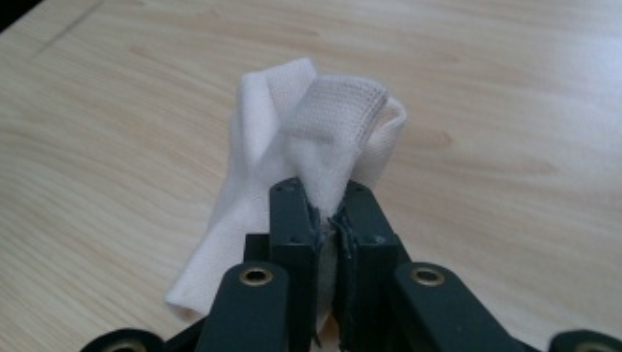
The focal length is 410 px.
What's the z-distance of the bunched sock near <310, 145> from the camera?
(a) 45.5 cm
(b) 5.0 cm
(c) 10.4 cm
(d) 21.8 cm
(c)
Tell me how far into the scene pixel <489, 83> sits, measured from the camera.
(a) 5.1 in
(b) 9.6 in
(b)
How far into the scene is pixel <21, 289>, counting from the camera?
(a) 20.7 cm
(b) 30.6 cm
(a)
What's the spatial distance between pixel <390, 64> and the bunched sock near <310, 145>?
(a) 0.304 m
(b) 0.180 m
(b)
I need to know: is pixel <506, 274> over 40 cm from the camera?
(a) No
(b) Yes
(a)
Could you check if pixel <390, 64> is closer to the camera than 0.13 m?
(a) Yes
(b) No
(b)
